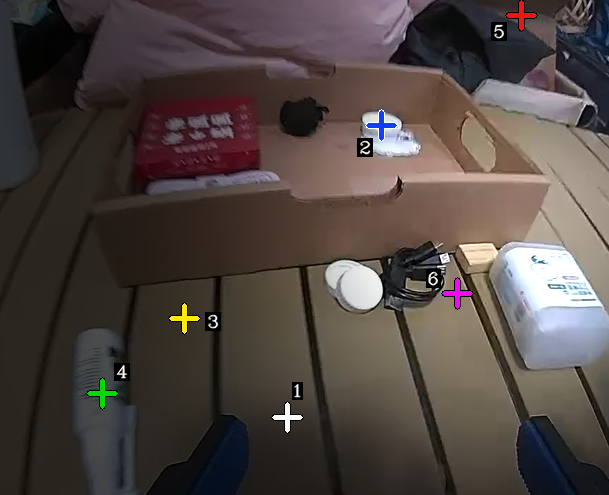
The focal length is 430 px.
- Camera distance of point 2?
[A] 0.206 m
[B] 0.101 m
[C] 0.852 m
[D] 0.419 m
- D
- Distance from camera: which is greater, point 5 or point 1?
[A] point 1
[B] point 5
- B
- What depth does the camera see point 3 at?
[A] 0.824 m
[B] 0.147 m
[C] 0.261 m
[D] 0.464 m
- C
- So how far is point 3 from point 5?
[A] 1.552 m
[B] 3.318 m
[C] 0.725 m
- C
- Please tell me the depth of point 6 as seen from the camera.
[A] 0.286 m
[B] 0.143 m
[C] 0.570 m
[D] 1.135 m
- A
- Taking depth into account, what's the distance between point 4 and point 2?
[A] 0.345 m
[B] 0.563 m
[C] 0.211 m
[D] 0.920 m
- A
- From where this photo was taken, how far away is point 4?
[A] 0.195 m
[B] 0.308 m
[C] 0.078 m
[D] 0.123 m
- A
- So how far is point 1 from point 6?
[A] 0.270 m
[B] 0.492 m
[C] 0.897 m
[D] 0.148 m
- D
